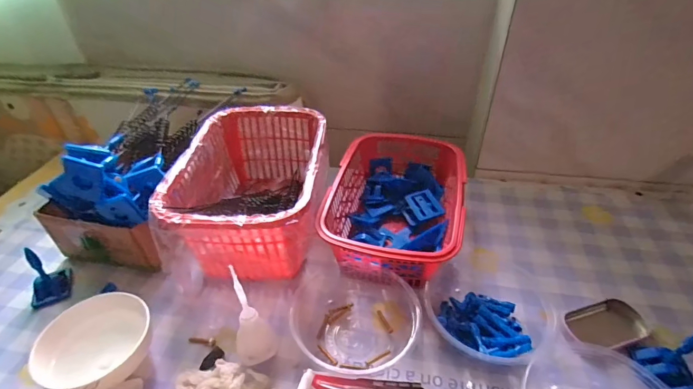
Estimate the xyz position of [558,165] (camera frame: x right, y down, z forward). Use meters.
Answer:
(0.302, -0.042, 0.534)

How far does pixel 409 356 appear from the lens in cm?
35.0

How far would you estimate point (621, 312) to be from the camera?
0.374 m

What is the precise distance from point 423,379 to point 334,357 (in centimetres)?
8.3

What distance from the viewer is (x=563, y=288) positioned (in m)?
0.402

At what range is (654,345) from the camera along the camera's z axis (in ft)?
1.123

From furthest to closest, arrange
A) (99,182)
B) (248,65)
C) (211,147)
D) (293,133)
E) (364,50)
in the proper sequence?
(248,65) > (364,50) > (293,133) > (211,147) > (99,182)

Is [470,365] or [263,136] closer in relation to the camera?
[470,365]

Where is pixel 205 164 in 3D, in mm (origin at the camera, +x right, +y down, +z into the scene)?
(-171, -37, 461)

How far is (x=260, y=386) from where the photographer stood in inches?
12.76

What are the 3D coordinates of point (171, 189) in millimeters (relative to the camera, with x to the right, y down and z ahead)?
(-178, -5, 388)

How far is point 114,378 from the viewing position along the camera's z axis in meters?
0.304

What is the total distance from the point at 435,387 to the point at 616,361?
164 millimetres

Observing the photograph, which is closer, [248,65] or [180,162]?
[180,162]

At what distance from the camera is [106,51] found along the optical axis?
69.4cm

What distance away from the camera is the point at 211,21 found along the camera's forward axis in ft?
2.568

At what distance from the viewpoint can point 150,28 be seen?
0.730 m

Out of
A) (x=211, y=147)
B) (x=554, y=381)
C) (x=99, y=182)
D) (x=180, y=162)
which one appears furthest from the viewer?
(x=211, y=147)

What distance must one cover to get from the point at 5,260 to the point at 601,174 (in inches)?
30.53

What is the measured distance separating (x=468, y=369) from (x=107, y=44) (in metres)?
0.774

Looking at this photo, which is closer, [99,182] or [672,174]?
[99,182]

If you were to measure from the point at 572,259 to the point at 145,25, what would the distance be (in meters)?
0.807

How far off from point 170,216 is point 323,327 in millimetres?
179
